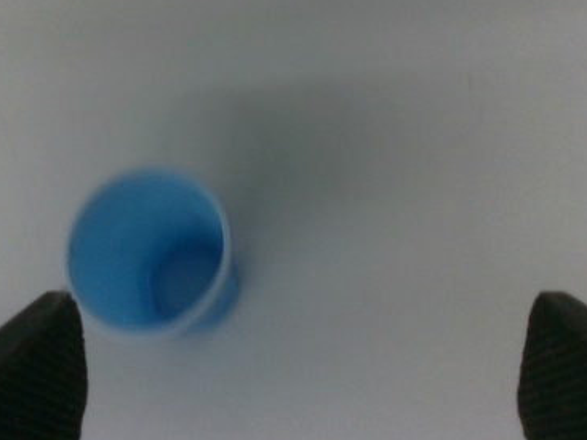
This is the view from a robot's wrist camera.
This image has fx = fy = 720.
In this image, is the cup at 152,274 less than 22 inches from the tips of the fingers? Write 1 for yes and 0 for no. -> 1
